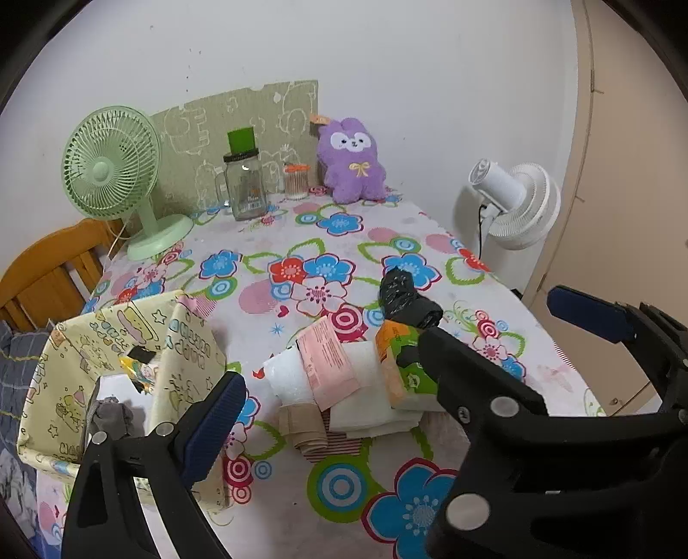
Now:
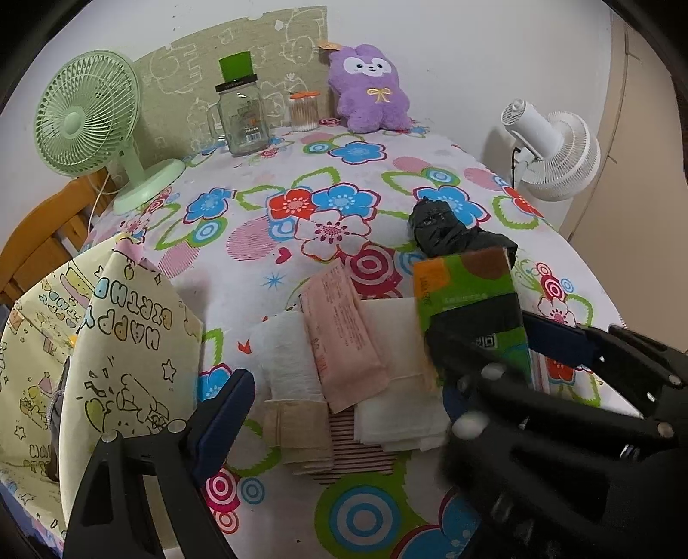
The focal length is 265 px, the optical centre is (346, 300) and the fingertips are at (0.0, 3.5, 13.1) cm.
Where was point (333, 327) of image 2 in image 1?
[321, 356]
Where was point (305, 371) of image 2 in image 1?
[302, 386]
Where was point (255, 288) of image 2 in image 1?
[263, 334]
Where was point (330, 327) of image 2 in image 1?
[320, 357]
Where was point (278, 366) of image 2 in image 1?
[283, 384]
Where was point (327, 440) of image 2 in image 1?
[321, 426]
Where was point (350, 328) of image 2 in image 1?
[333, 356]
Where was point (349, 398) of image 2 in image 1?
[331, 400]
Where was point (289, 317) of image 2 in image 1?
[289, 353]
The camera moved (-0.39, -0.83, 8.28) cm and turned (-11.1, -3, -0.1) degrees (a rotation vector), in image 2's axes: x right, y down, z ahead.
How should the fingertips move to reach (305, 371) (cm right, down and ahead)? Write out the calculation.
Match in image 1: (302, 386)
Lens distortion: too large to triangulate
Estimated depth ~ 13.9 cm
Right of the camera ~ -2.2 cm
Down from the camera ~ 3.9 cm
From the fingertips = (right, down, depth) - fingertips = (-2.2, 3.9, 13.9) - (0.0, 3.5, 13.1) = (-2.2, 0.4, 0.8) cm
Between the fingers? maybe
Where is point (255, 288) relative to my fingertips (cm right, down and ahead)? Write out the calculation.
Match in image 1: (263, 334)
Lens distortion: small
With the camera's turn undone = (263, 334) rotated by (11.1, 3, 0.1) degrees = (278, 282)
Parallax in x = 278 - 255 = 23 px
Pixels from centre = 278 - 346 = -68 px
Depth = (focal length * move right - pixels from centre * move ahead) / parallax = (265 * (-0.39) - (-68) * 8.28) / 23 = (-103.35 - (-563.04)) / 23 = 459.69 / 23 = 20.0 cm
Right of the camera ~ -7.2 cm
Down from the camera ~ -1.0 cm
From the fingertips = (right, down, depth) - fingertips = (-7.2, -1.0, 20.0) - (0.0, 3.5, 13.1) = (-7.2, -4.5, 6.9) cm
Between the fingers? no
